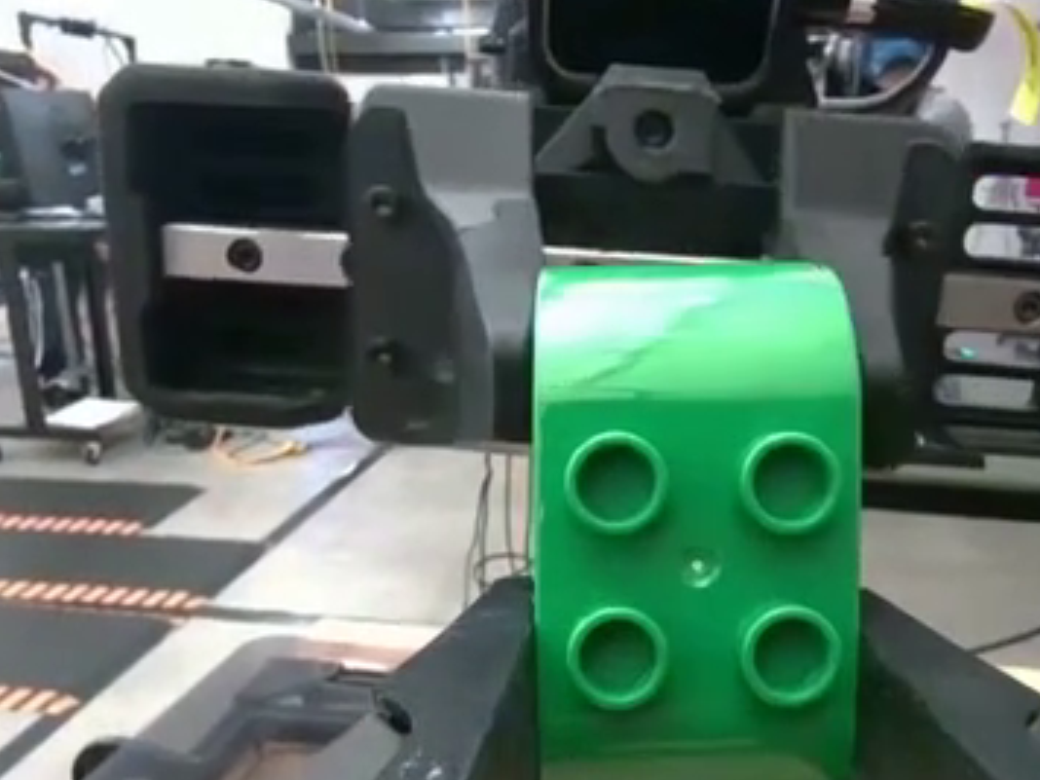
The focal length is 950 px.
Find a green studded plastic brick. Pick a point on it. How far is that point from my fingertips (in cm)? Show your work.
Where the fingertips would meet: pixel (682, 639), depth ≈ 11.0 cm
Green studded plastic brick: pixel (693, 357), depth ≈ 9.2 cm
Forward = object depth - fingertip depth = 9.2 - 11.0 = -1.8 cm
Right of the fingertips ≈ 0.0 cm
Down from the fingertips ≈ -3.0 cm
Total distance = √(forward² + right² + down²) = √((-1.8)² + 0.0² + (-3.0)²) = 3.5 cm
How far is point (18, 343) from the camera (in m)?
3.976
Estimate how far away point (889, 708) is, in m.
0.082
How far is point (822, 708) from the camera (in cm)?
9.0
